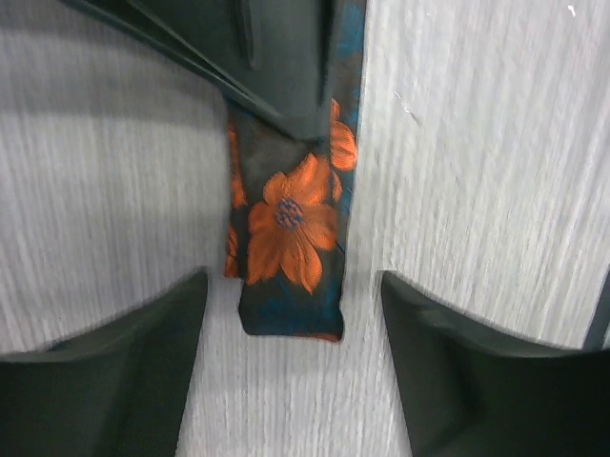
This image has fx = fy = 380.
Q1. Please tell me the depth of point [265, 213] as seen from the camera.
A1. 12.7cm.

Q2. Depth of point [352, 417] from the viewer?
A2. 19.1cm.

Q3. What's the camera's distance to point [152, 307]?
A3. 10.3cm.

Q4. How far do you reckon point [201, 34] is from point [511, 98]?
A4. 12.6cm.

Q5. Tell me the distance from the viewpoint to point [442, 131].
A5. 15.2cm.

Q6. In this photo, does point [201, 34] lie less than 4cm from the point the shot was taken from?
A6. No.

